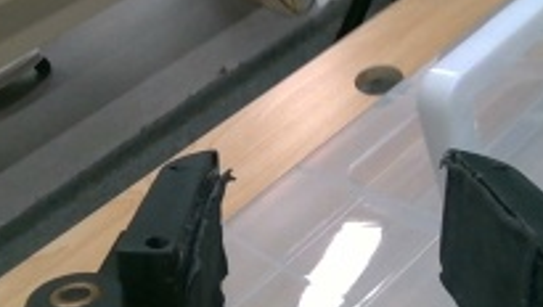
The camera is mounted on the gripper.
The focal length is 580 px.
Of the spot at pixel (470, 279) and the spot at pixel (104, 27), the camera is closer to the spot at pixel (470, 279).
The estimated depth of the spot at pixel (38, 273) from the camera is 1.6 ft.
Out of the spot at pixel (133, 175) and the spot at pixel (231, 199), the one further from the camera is the spot at pixel (133, 175).
